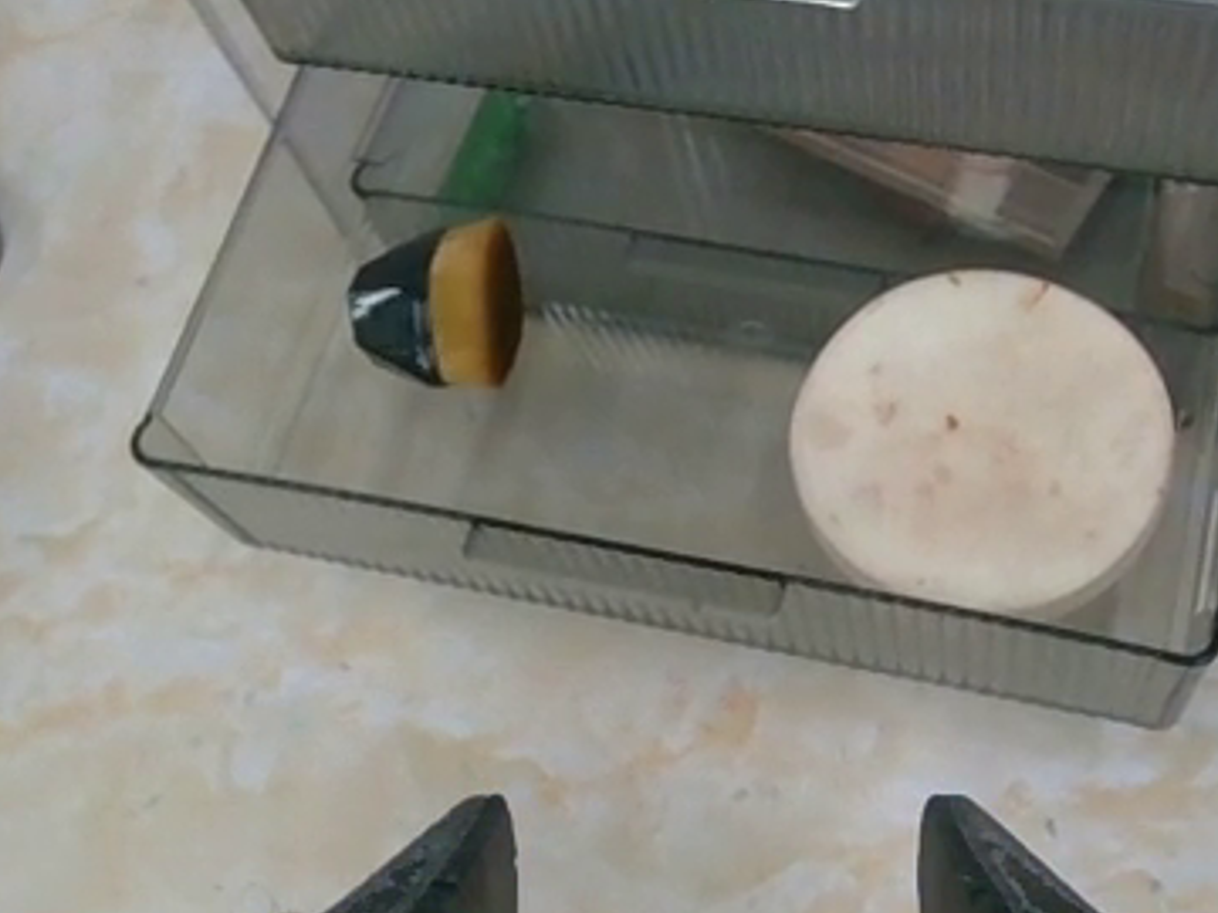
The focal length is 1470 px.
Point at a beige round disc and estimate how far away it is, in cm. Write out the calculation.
Position in the image: (979, 407)
Endpoints: (797, 399), (1167, 478)
Apparent span = sqrt((1167 - 797)^2 + (478 - 399)^2) = 378 px
Physical span ≈ 8.7 cm
Depth = focal length * physical span / apparent span = 1470 * 8.7 / 378 = 33.8 cm
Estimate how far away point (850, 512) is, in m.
0.337
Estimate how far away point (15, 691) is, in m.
0.426
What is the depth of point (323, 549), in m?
0.361
